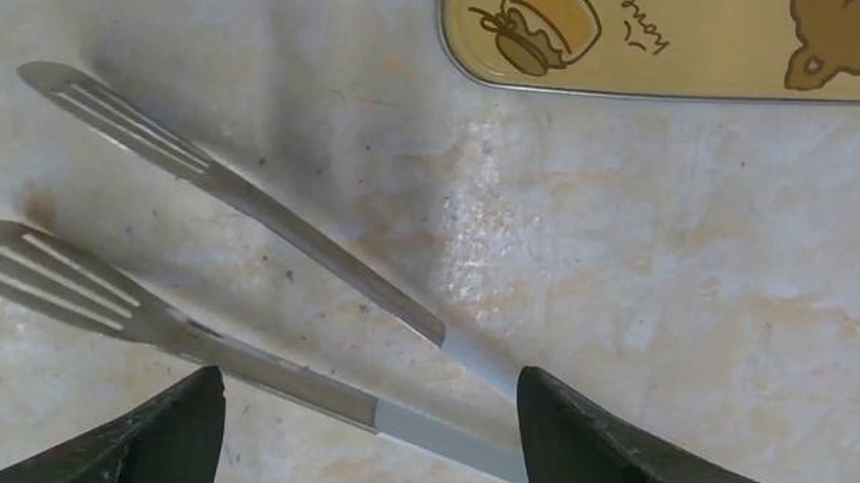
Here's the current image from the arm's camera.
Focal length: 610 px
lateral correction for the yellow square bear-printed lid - right
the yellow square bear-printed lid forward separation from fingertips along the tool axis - 105 millimetres
